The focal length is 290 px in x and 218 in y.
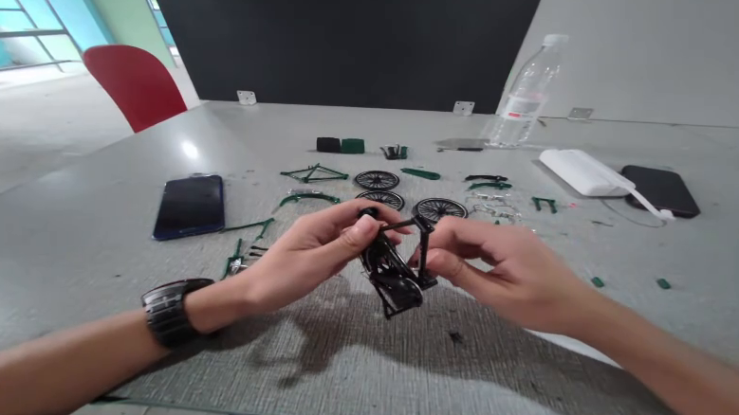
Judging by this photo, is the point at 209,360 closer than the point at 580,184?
Yes

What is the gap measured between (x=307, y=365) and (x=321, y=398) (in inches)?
1.12

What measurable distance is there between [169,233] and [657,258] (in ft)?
1.783

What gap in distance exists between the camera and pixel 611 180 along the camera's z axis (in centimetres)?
41.8

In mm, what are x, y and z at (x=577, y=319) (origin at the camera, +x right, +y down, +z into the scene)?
(122, 87, 170)

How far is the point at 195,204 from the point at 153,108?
138.7 centimetres

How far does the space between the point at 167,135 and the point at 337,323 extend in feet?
1.998

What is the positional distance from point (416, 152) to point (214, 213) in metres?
0.364

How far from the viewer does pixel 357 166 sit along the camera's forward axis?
488 millimetres

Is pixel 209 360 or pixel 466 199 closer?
pixel 209 360

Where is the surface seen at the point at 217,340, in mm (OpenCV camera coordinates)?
(-119, 139, 222)

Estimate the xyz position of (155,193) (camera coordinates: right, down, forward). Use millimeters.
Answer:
(-296, -26, 403)

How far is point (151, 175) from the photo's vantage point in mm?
453

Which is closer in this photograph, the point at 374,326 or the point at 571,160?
the point at 374,326

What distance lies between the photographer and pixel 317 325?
23.8 cm

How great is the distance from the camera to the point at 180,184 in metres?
0.419

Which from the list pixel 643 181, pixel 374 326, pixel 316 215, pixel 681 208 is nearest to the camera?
pixel 316 215

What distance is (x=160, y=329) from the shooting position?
18.1cm

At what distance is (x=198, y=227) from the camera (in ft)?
1.118

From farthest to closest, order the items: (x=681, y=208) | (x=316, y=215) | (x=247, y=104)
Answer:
(x=247, y=104)
(x=681, y=208)
(x=316, y=215)

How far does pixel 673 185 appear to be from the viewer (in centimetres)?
44.8

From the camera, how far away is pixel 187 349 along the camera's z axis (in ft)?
0.666

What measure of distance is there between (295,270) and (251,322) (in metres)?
0.105
